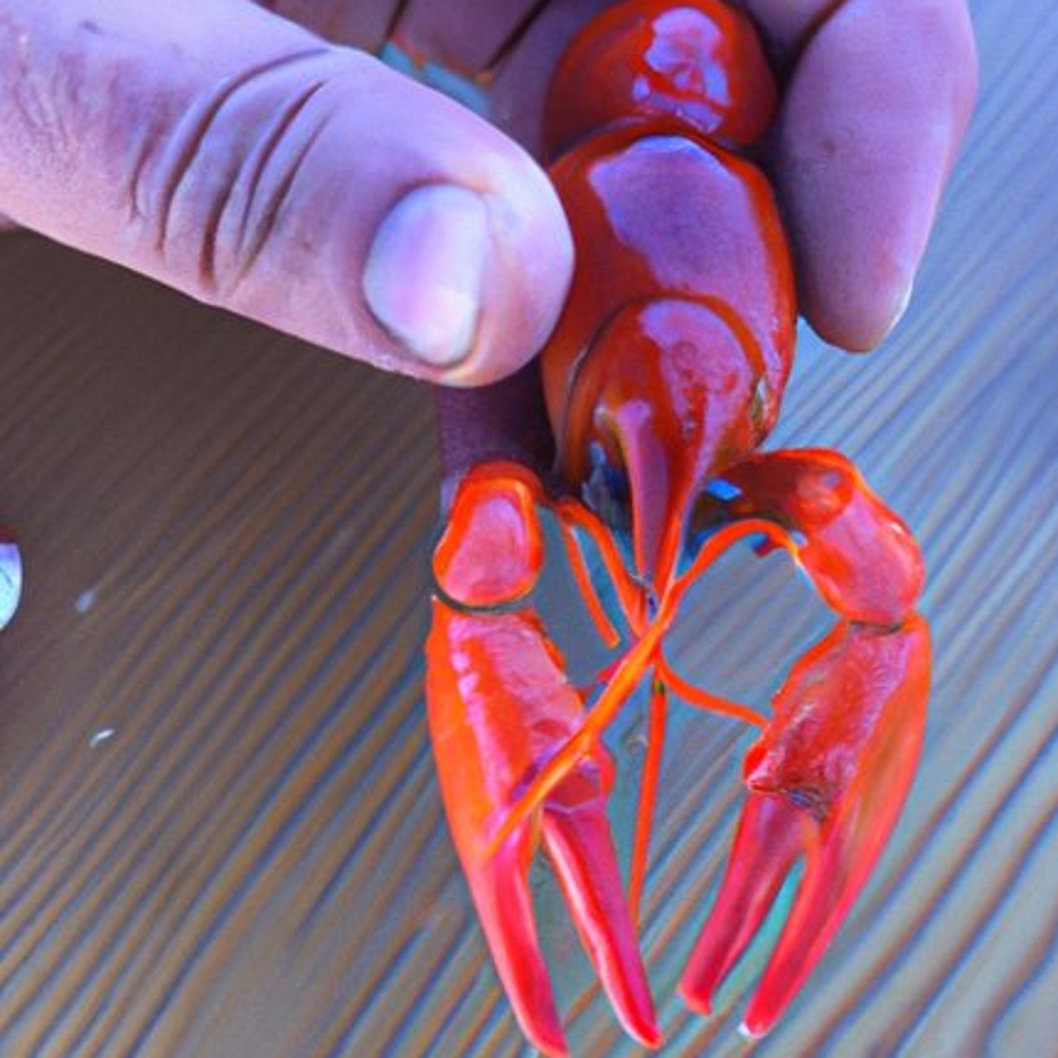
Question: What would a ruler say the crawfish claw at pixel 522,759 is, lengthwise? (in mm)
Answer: 51 millimetres

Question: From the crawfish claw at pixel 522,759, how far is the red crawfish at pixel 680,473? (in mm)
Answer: 28 millimetres

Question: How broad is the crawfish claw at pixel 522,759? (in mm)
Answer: 15 millimetres

